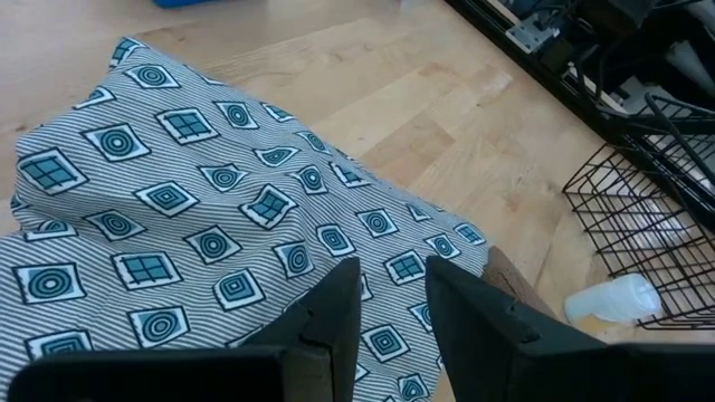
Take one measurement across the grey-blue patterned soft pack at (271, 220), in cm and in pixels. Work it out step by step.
Physical span ≈ 22.5 cm
Edges: (16, 218), (468, 222)
Span in pixels = √((468 − 16)² + (222 − 218)²) = 452 px
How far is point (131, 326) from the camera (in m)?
0.132
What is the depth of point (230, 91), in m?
0.191
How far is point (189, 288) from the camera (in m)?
0.147
